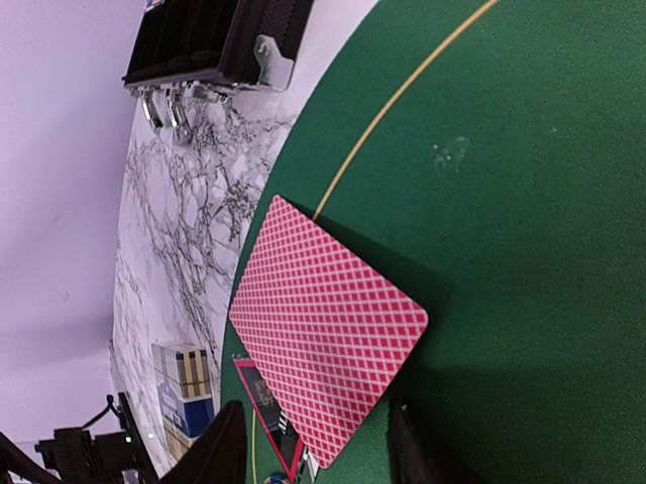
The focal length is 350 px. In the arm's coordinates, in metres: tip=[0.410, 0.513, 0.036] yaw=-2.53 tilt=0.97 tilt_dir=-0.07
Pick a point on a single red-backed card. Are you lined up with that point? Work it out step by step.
Single red-backed card: pixel (323, 339)
Where the gripper would land if it went straight down: (331, 410)
Error right in the image ≈ -0.007 m
Error up in the image ≈ 0.021 m
Image right, in the arm's axes = (cos(yaw), sin(yaw)) = (cos(-2.53), sin(-2.53)) = (-0.819, -0.574)
Image up, in the arm's axes = (-sin(yaw), cos(yaw)) = (0.574, -0.819)
Move = error right × image right + error up × image up = -0.007 × (-0.819, -0.574) + 0.021 × (0.574, -0.819) = (0.018, -0.013) m
New position = tip + move = (0.410, 0.513) + (0.018, -0.013) = (0.428, 0.500) m
Length of the move = √(0.018² + (-0.013)²) = 0.022 m
Lined up (within 0.02 m)? 0.022 ≥ 0.02, so no
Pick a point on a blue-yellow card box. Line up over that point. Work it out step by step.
Blue-yellow card box: pixel (187, 388)
Where the gripper would land if it went straight down: (331, 410)
Error right in the image ≈ -0.126 m
Error up in the image ≈ -0.030 m (measured in the arm's xy plane; from this camera angle, the point appears above the landing spot)
Image right, in the arm's axes = (cos(yaw), sin(yaw)) = (cos(-2.53), sin(-2.53)) = (-0.819, -0.574)
Image up, in the arm's axes = (-sin(yaw), cos(yaw)) = (0.574, -0.819)
Move = error right × image right + error up × image up = -0.126 × (-0.819, -0.574) + (-0.030) × (0.574, -0.819) = (0.086, 0.097) m
New position = tip + move = (0.410, 0.513) + (0.086, 0.097) = (0.496, 0.610) m
Length of the move = √(0.086² + 0.097²) = 0.130 m
Lined up before moving (within 0.02 m)? 0.130 ≥ 0.02, so no
